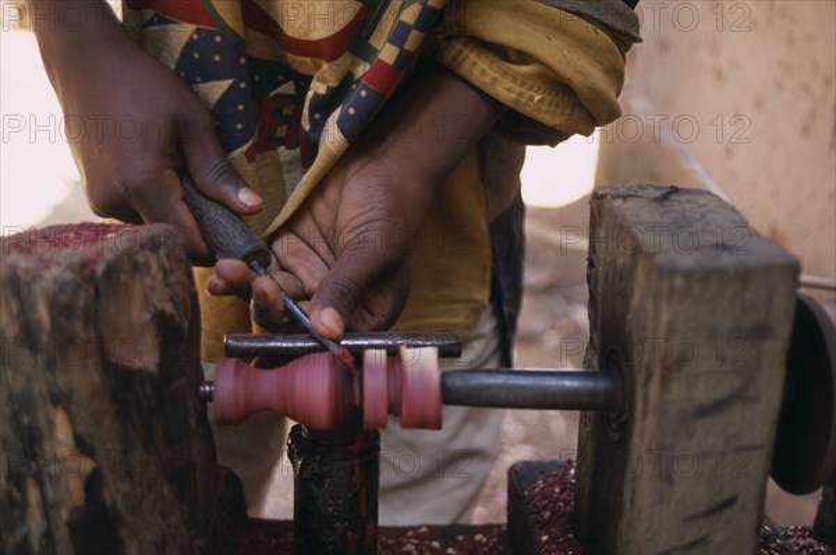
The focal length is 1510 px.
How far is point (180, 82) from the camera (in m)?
1.28
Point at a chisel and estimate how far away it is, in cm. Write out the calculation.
Location: (240, 247)
Edge pixels: (180, 176), (339, 353)
Span in the image = √((339 − 180)² + (353 − 176)²) = 238 px
Actual span ≈ 19.2 cm
Depth = focal length × actual span ÷ span in the image = 1510 × 19.2 ÷ 238 = 121.8 cm
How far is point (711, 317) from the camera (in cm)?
96.0
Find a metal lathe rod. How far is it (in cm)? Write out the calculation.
Location: (350, 340)
Edge pixels: (225, 346), (459, 340)
Span in the image = √((459 − 225)² + (346 − 340)²) = 234 px
Actual span ≈ 16.5 cm
Depth = focal length × actual span ÷ span in the image = 1510 × 16.5 ÷ 234 = 106.5 cm
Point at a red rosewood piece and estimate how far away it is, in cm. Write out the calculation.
Location: (335, 389)
Edge pixels: (215, 392), (440, 386)
Span in the image = √((440 − 215)² + (392 − 386)²) = 225 px
Actual span ≈ 14.9 cm
Depth = focal length × actual span ÷ span in the image = 1510 × 14.9 ÷ 225 = 100.0 cm
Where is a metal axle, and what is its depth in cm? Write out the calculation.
Location: (521, 389)
Edge pixels: (199, 389), (617, 389)
Span in the image = 617 − 199 = 418 px
Actual span ≈ 28.0 cm
Depth = focal length × actual span ÷ span in the image = 1510 × 28.0 ÷ 418 = 101.1 cm
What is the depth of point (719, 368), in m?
0.97
